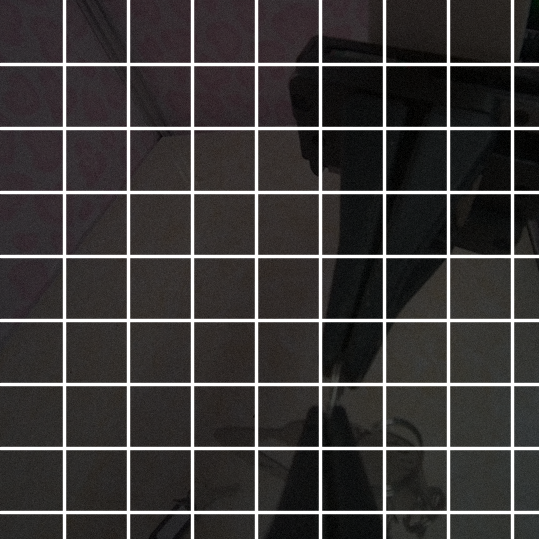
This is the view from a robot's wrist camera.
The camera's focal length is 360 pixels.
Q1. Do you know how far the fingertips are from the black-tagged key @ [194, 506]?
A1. 32.4 cm

